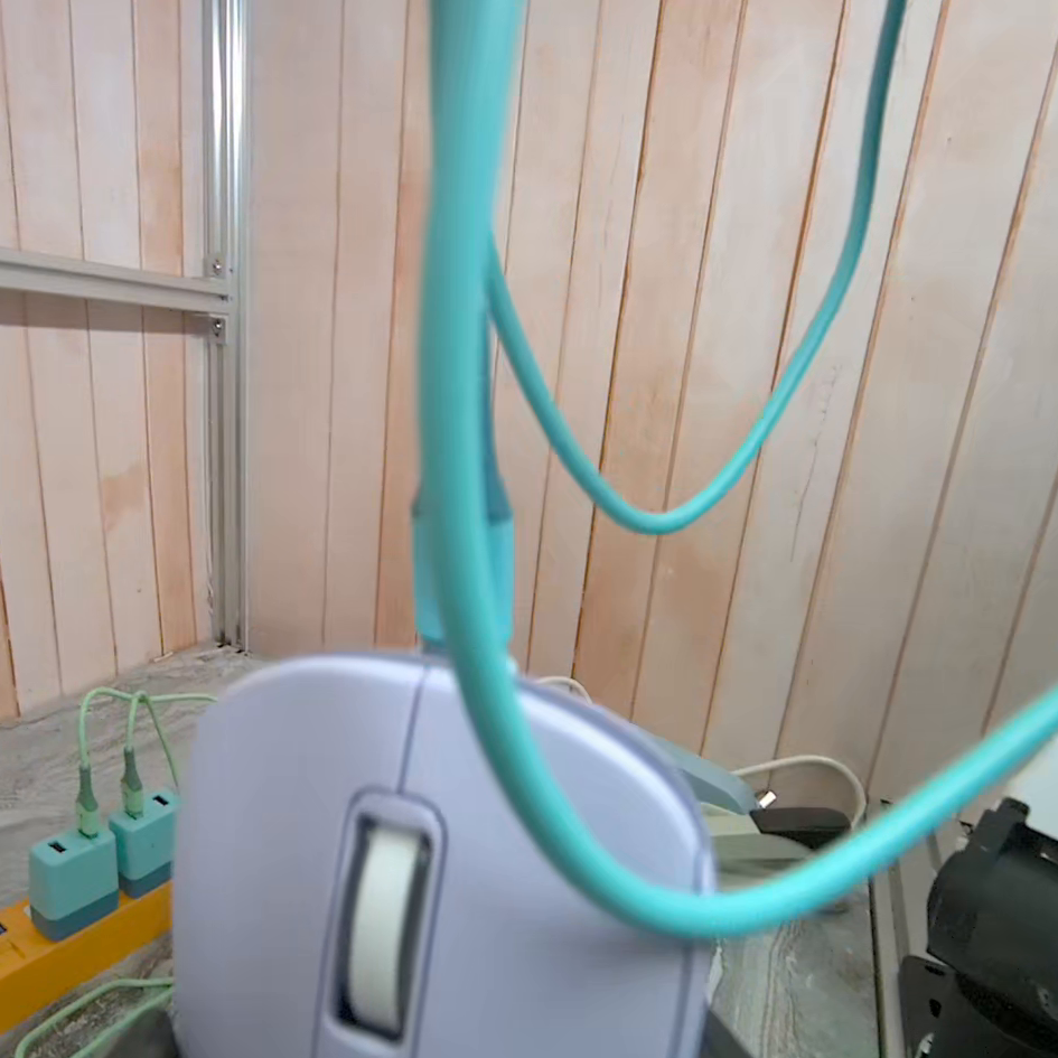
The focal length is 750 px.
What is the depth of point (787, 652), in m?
0.67
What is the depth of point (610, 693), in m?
0.75
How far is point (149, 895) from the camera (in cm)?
43.8
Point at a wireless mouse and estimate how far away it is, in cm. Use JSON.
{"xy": [437, 1033], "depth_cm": 7.0}
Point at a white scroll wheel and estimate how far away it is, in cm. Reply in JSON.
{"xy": [392, 865], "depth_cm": 7.0}
